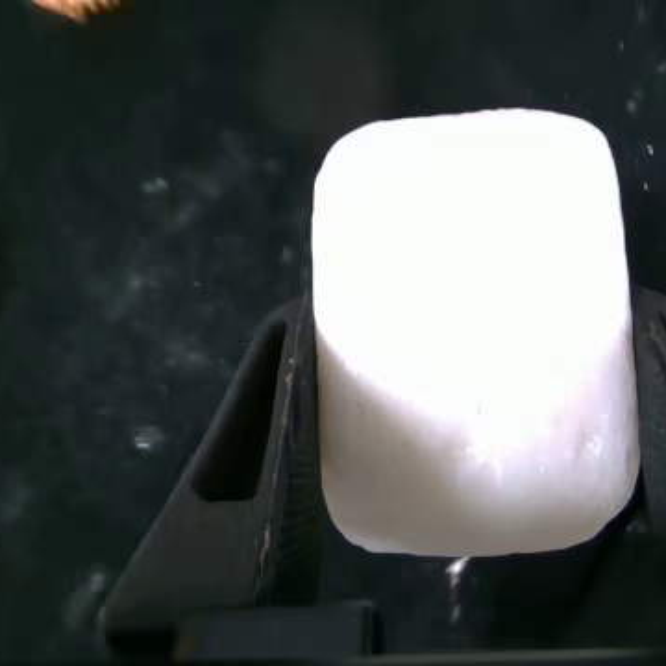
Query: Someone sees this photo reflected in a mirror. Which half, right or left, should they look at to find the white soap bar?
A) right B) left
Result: B
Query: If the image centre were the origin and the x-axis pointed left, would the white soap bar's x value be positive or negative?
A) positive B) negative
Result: B
